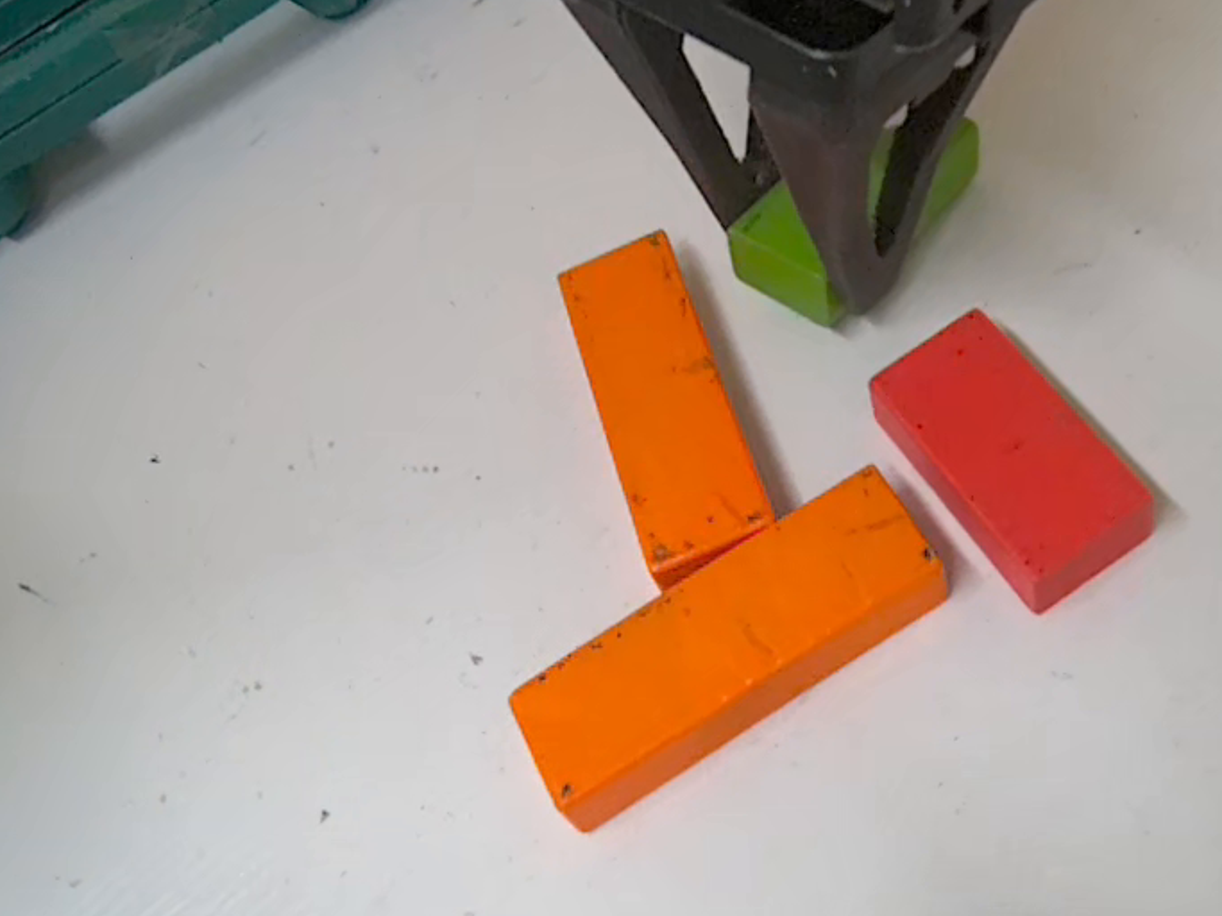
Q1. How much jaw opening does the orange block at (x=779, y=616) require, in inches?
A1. Close to 1.2 inches.

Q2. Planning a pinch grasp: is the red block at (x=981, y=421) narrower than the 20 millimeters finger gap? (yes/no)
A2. No.

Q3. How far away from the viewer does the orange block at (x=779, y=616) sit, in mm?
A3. I'd say 242 millimeters.

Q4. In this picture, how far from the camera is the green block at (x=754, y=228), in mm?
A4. Maybe 283 millimeters.

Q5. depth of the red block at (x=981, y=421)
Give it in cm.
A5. 25.3 centimeters.

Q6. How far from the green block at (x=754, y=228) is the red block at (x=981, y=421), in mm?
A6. The distance is about 74 millimeters.

